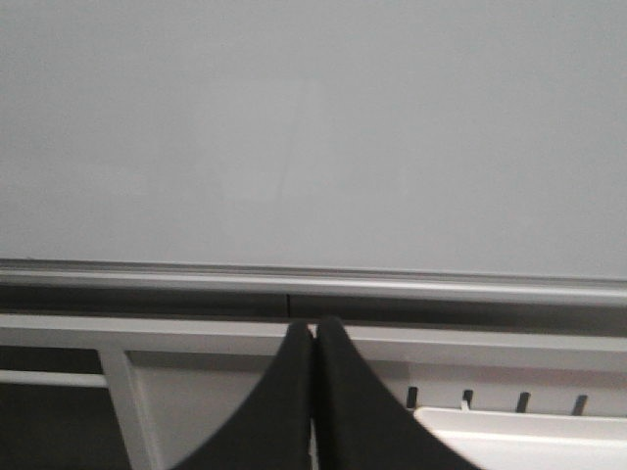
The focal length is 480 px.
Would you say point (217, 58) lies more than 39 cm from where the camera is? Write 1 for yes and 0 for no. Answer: 0
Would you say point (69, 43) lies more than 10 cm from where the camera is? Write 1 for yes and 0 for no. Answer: 1
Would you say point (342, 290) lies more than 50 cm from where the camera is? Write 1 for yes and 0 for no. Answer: 0
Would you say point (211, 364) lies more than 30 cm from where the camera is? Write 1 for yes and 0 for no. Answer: 1
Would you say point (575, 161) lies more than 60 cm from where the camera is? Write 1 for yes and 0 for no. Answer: 0
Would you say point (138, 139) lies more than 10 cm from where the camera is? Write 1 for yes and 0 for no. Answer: 1
